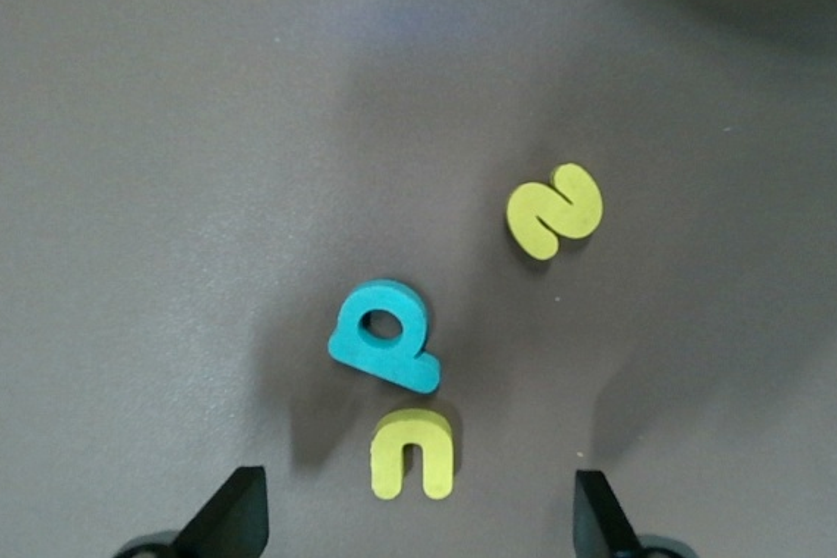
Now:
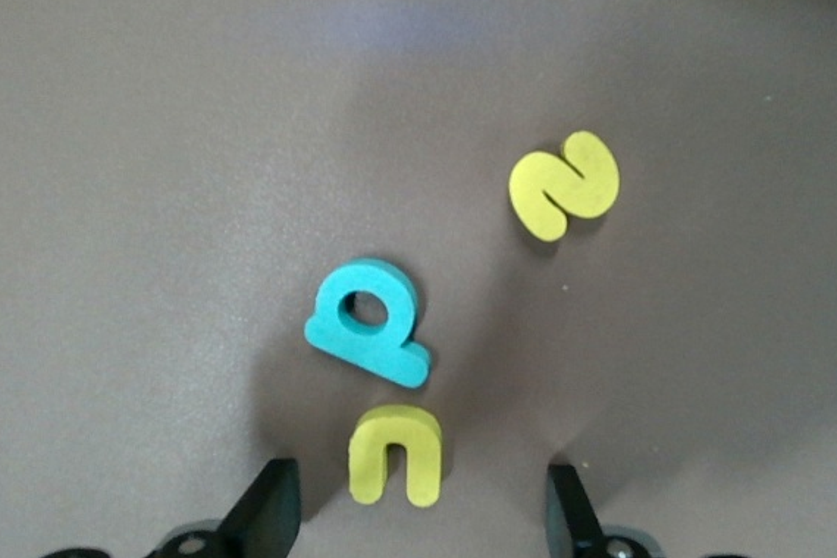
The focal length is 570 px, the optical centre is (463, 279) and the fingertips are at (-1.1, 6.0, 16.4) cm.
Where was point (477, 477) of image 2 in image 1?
[485, 470]
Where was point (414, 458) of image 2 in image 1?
[429, 456]
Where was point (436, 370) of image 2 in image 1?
[445, 376]
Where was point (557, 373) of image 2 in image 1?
[554, 374]
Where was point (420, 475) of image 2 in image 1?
[435, 470]
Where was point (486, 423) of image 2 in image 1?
[492, 421]
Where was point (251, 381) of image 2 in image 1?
[274, 388]
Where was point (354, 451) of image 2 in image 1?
[375, 452]
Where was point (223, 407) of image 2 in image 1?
[245, 412]
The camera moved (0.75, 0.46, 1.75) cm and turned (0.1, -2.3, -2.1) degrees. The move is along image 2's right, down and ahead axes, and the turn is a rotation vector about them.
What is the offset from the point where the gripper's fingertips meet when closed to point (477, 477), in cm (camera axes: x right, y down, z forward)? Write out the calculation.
In image 1: (485, 470)
Lens distortion: small
Without the rotation = (485, 470) rotated by (-0.1, 2.3, 2.1) degrees = (501, 473)
Parallax in x = 501 - 477 = 24 px
Pixels from centre = 501 - 463 = 38 px
Depth = (focal length * move right - pixels from centre * move ahead) / parallax = (570 * 0.75 - 38 * 1.75) / 24 = (427.5 - 66.5) / 24 = 361 / 24 = 15.0 cm
Right of the camera = (x - centre x) * depth / focal length = (477 - 463) * 15.0 / 570 = 0.4 cm
Down from the camera = (y - centre y) * depth / focal length = (477 - 279) * 15.0 / 570 = 5.2 cm
Offset = (right, down, depth) - fingertips = (0.4, 5.2, 15.0) - (-1.1, 6.0, 16.4) = (1.5, -0.8, -1.4) cm
Is that point where the fingertips would close? yes
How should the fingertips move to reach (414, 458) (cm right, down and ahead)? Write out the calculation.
In image 1: (429, 456)
Lens distortion: small
Without the rotation = (429, 456) rotated by (-0.1, 2.3, 2.1) degrees = (445, 456)
Parallax in x = 445 - 414 = 31 px
Pixels from centre = 445 - 463 = -18 px
Depth = (focal length * move right - pixels from centre * move ahead) / parallax = (570 * 0.75 - (-18) * 1.75) / 31 = (427.5 - (-31.5)) / 31 = 459 / 31 = 14.8 cm
Right of the camera = (x - centre x) * depth / focal length = (414 - 463) * 14.8 / 570 = -1.3 cm
Down from the camera = (y - centre y) * depth / focal length = (458 - 279) * 14.8 / 570 = 4.6 cm
Offset = (right, down, depth) - fingertips = (-1.3, 4.6, 14.8) - (-1.1, 6.0, 16.4) = (-0.2, -1.4, -1.6) cm
Is that point where the fingertips would close? maybe
